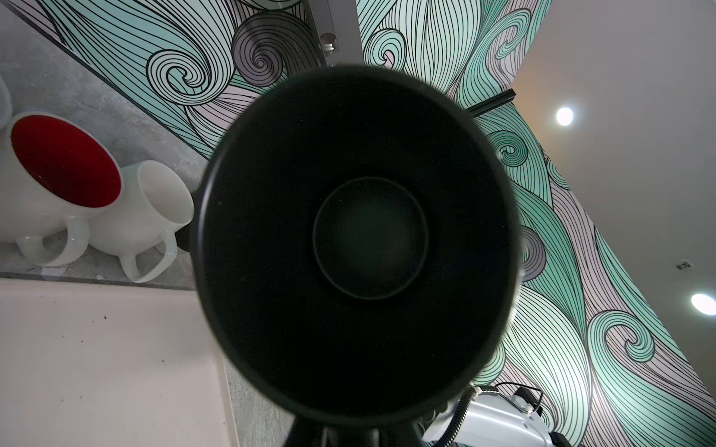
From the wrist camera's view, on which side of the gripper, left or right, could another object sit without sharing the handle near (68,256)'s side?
right

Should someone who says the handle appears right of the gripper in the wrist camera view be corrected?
yes

